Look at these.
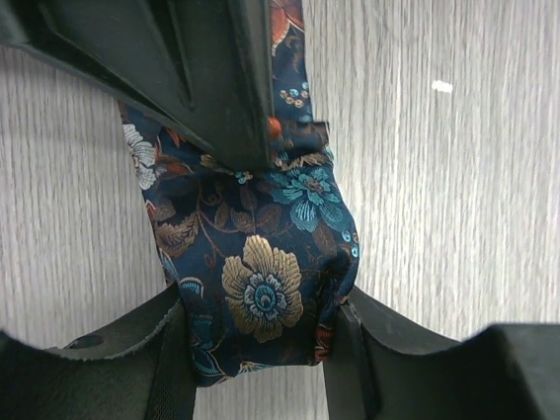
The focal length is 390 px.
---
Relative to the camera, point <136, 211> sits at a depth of 16 centimetres.
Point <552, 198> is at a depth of 17 centimetres.
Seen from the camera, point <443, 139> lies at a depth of 16 centimetres.
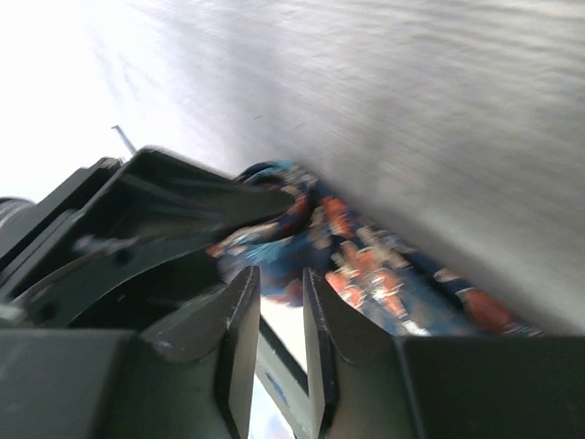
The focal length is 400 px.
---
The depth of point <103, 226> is 16 centimetres.
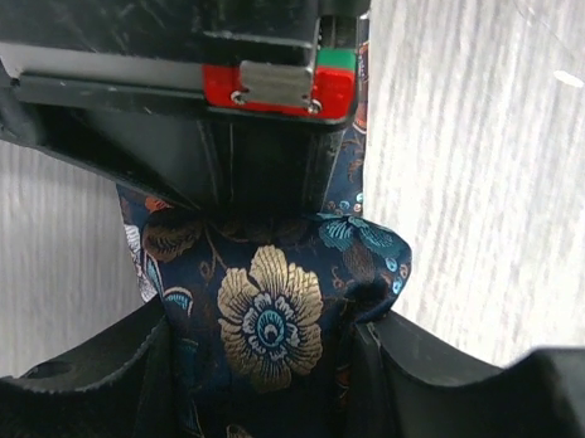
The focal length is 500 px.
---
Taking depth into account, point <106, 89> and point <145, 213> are 6 centimetres apart.
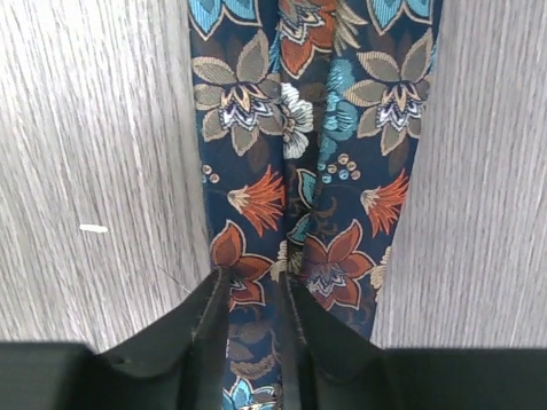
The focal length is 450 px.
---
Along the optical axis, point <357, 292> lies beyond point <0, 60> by 3 centimetres.
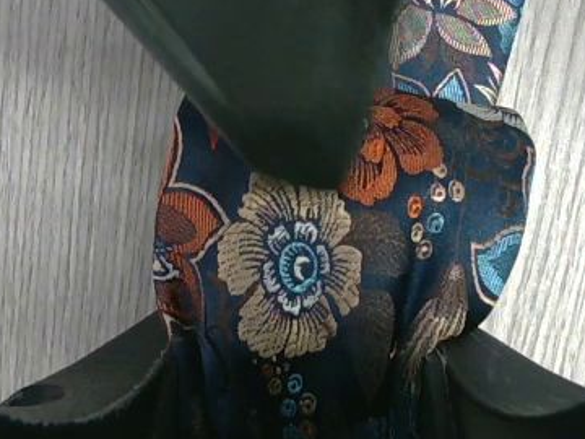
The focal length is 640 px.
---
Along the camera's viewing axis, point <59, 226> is 16 centimetres out.
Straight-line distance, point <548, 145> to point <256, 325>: 10 centimetres.
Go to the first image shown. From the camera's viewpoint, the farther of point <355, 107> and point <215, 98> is point <355, 107>.
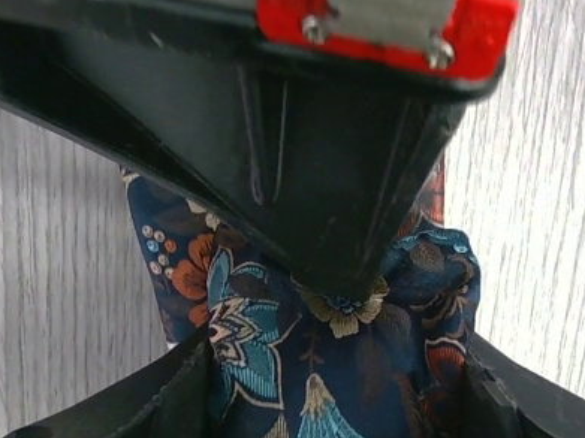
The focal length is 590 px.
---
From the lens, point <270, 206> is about 10 centimetres away.
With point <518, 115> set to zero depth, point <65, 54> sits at -7 centimetres.
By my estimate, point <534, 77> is 15 centimetres from the camera.
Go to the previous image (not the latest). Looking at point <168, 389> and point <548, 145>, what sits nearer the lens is point <168, 389>.
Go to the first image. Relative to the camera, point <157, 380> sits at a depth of 8 centimetres.
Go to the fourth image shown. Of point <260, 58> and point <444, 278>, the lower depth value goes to point <260, 58>.
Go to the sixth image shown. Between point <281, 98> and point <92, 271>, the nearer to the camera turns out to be point <281, 98>.
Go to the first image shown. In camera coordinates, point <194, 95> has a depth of 11 centimetres.
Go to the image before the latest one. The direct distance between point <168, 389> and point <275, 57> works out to 5 centimetres.
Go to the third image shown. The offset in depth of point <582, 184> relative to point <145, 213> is 4 centimetres.
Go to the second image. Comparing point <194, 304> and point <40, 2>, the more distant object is point <40, 2>.
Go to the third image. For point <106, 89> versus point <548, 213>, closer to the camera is point <106, 89>.
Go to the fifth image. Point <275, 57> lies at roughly 7 centimetres from the camera.
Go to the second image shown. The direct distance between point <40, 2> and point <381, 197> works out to 70 centimetres.
